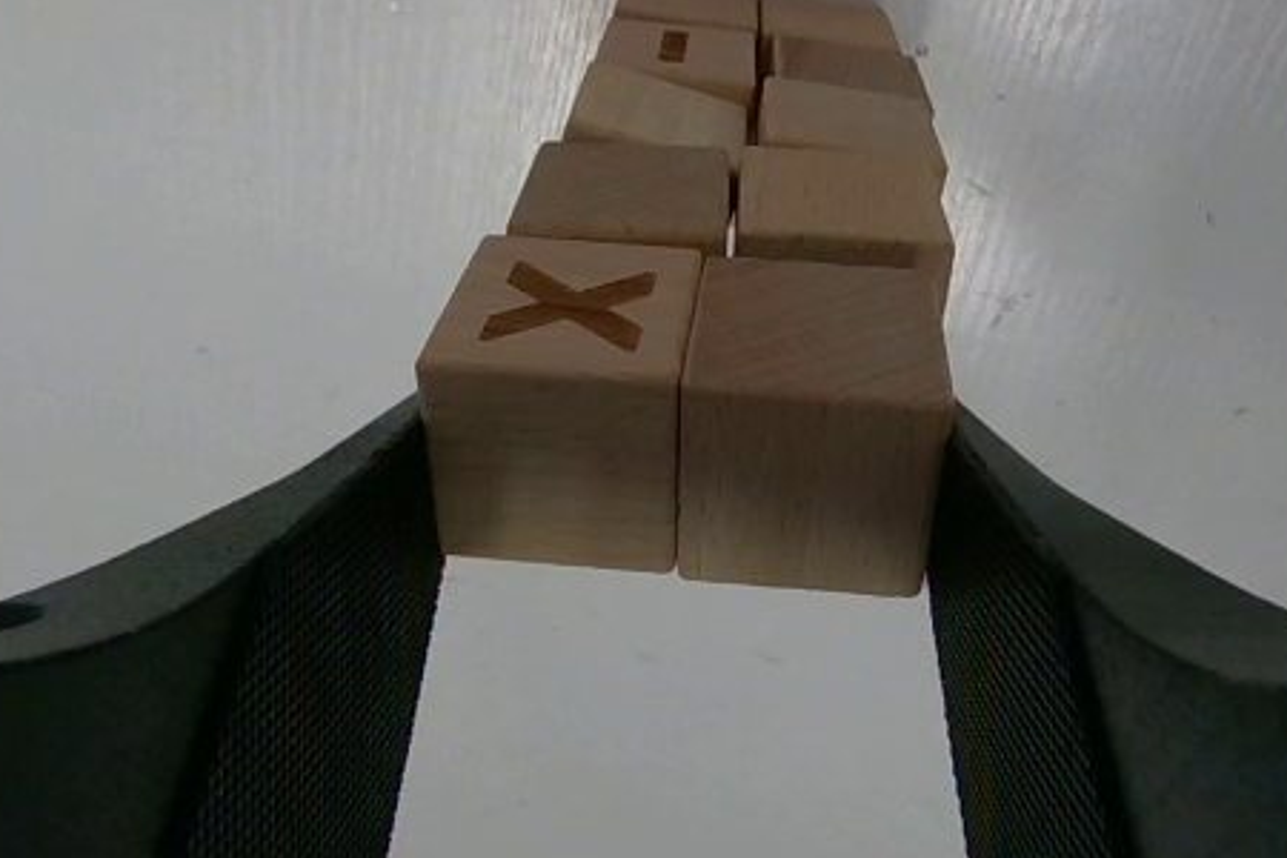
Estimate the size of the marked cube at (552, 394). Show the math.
Physical size: about 4.1 cm
Edges: (536, 562), (567, 240)
Size in pixels = sqrt((567 - 536)^2 + (562 - 240)^2) = 323 px
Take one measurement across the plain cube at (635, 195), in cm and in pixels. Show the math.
Physical size: about 2.9 cm
Edges: (521, 188), (726, 202)
Size in pixels = sqrt((726 - 521)^2 + (202 - 188)^2) = 205 px
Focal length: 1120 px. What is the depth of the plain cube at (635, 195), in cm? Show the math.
Depth = focal length * physical size / size in pixels = 1120 * 2.9 / 205 = 15.8 cm
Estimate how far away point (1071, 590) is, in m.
0.08
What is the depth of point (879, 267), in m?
0.15
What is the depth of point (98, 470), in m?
0.33
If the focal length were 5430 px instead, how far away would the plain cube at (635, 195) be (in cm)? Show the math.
Depth = focal length * physical size / size in pixels = 5430 * 2.9 / 205 = 76.8 cm
